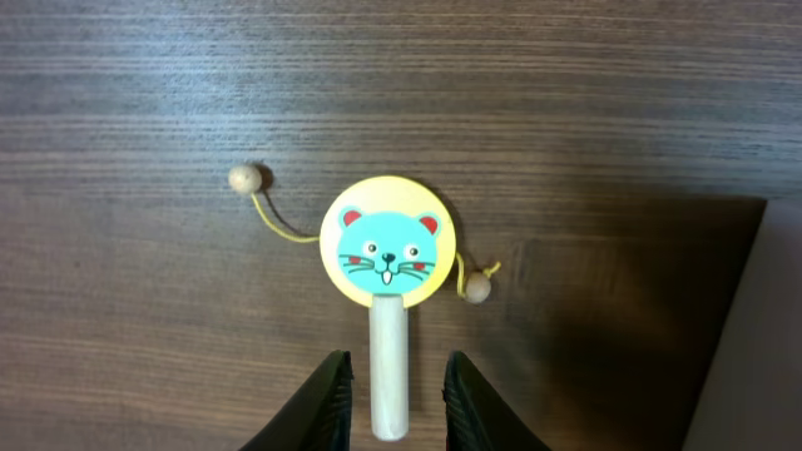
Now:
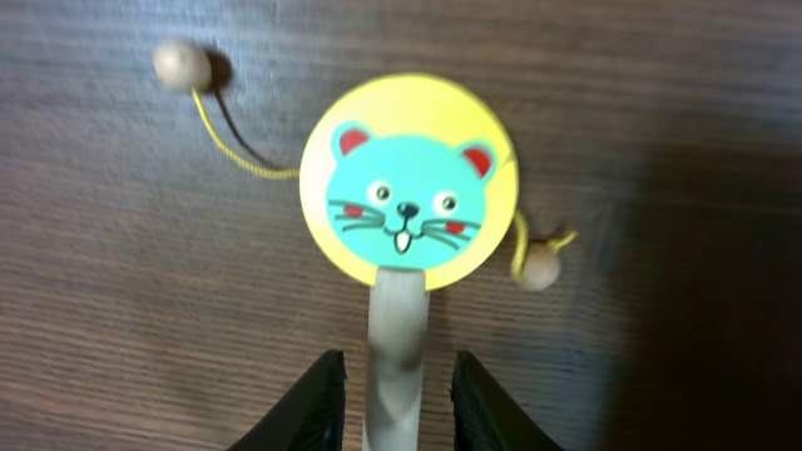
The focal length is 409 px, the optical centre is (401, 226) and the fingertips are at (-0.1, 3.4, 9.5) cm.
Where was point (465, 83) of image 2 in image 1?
[419, 175]
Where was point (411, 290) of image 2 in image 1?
[395, 308]
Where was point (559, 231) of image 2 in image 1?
[489, 262]
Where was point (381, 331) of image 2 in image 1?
[377, 337]
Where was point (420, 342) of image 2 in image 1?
[403, 343]
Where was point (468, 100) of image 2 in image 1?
[419, 188]
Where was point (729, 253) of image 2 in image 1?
[605, 268]
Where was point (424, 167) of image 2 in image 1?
[396, 230]
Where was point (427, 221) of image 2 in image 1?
[401, 263]
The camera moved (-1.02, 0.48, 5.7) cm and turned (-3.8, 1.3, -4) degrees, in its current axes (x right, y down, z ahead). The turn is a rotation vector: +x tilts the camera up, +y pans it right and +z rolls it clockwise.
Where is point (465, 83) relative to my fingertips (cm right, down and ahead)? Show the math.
Same point in image 1: (419, 175)
Lens distortion: small
With the camera's turn undone = (419, 175) rotated by (3.8, -1.3, 4) degrees = (414, 148)
Parallax in y = 148 - 83 = 65 px
Pixels from centre = 148 - 226 = -78 px
Depth = (focal length * move down - pixels from centre * move ahead) / parallax = (409 * 0.48 - (-78) * 5.7) / 65 = (196.32 - (-444.6)) / 65 = 640.92 / 65 = 9.9 cm
Right of the camera = (x - centre x) * depth / focal length = (465 - 401) * 9.9 / 409 = 1.5 cm
Down from the camera = (y - centre y) * depth / focal length = (83 - 226) * 9.9 / 409 = -3.5 cm
From the fingertips = (right, down, depth) - fingertips = (1.5, -3.5, 9.9) - (-0.1, 3.4, 9.5) = (1.6, -6.9, 0.4) cm
Between the fingers? no
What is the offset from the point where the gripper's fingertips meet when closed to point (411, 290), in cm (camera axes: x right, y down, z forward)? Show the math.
Same point in image 1: (395, 308)
Lens distortion: small
With the camera's turn undone = (395, 308) rotated by (3.8, -1.3, 4) degrees = (381, 279)
Parallax in x = 381 - 411 = -30 px
Pixels from centre = 381 - 401 = -20 px
Depth = (focal length * move right - pixels from centre * move ahead) / parallax = (409 * (-1.02) - (-20) * 5.7) / (-30) = (-417.18 - (-114)) / (-30) = -303.18 / (-30) = 10.1 cm
Right of the camera = (x - centre x) * depth / focal length = (411 - 401) * 10.1 / 409 = 0.2 cm
Down from the camera = (y - centre y) * depth / focal length = (290 - 226) * 10.1 / 409 = 1.6 cm
From the fingertips = (right, down, depth) - fingertips = (0.2, 1.6, 10.1) - (-0.1, 3.4, 9.5) = (0.3, -1.8, 0.6) cm
Between the fingers? maybe
